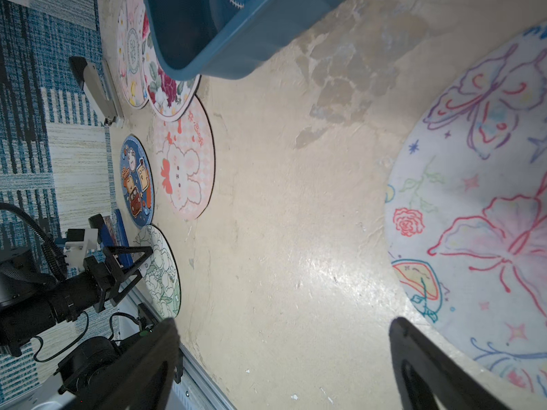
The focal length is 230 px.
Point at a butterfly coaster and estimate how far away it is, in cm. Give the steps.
Location: (510, 213)
Edge pixels: (500, 47), (500, 377)
Size in the image = 377 - 47 = 330 px
Actual size ≈ 17.7 cm
Depth = focal length × actual size / size in the image = 230 × 17.7 / 330 = 12.3 cm
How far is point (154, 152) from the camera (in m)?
0.410
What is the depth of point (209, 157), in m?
0.302
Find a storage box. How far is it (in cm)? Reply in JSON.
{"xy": [230, 45], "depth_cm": 16.3}
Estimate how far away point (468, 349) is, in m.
0.148
